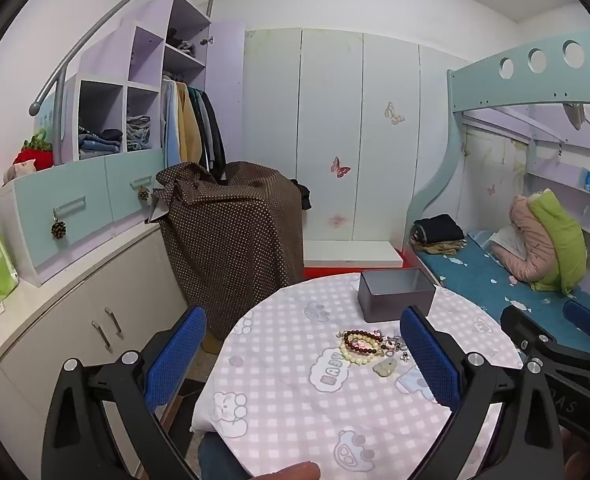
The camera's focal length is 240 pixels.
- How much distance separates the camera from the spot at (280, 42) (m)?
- 1.184 m
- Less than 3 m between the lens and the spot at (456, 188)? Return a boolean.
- true
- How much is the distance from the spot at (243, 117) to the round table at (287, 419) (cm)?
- 155.5 cm
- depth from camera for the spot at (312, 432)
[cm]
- 23.9 cm
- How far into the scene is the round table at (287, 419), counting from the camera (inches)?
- 10.2 in
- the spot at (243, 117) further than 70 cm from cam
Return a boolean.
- true
